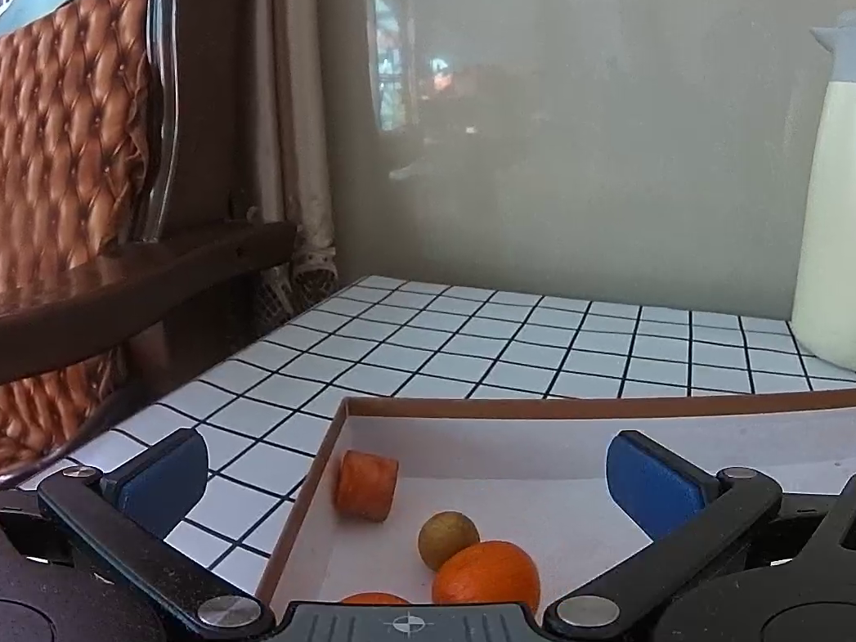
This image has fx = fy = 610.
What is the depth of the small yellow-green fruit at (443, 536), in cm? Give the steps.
Real size ≈ 2.5 cm
Endpoints: (419, 555), (469, 518)
Apparent size = √((469 - 419)² + (555 - 518)²) = 62 px
Depth = focal length · real size / apparent size = 610 · 2.5 / 62 = 24.6 cm
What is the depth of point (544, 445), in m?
0.29
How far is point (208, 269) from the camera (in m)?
0.52
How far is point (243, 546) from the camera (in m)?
0.26
